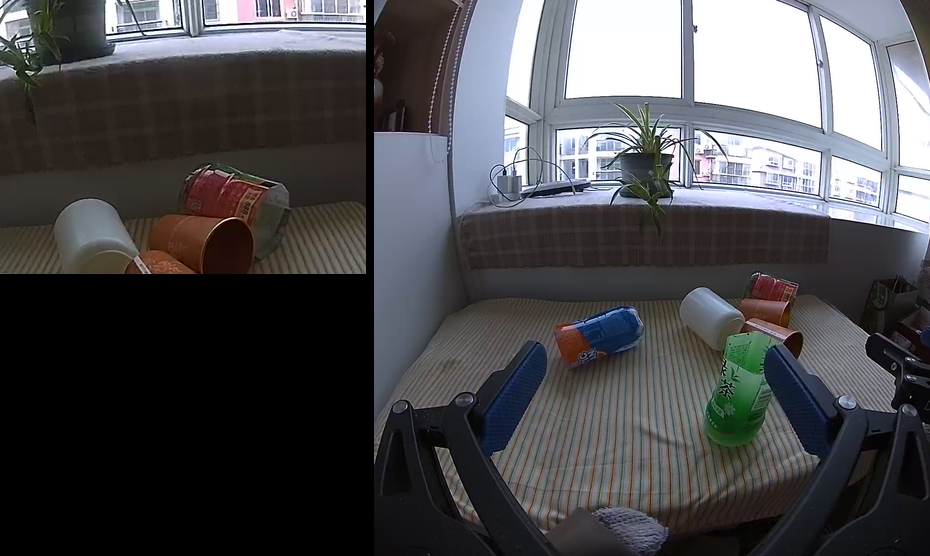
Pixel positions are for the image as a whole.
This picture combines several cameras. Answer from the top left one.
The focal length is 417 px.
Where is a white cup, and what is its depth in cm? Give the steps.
Position in the image: (93, 255)
Opposite edges: (61, 264), (132, 240)
Span in the image = sqrt((132 - 61)**2 + (264 - 240)**2) = 75 px
Physical span ~ 6.7 cm
Distance from the camera = focal length * physical span / span in the image = 417 * 6.7 / 75 = 37.3 cm
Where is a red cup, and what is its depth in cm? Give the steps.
Position in the image: (238, 198)
Opposite edges: (191, 172), (283, 230)
Span in the image = sqrt((283 - 191)**2 + (230 - 172)**2) = 109 px
Physical span ~ 11.6 cm
Distance from the camera = focal length * physical span / span in the image = 417 * 11.6 / 109 = 44.4 cm
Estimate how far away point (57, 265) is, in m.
0.443
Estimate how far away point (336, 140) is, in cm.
54.9
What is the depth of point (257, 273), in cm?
40.6
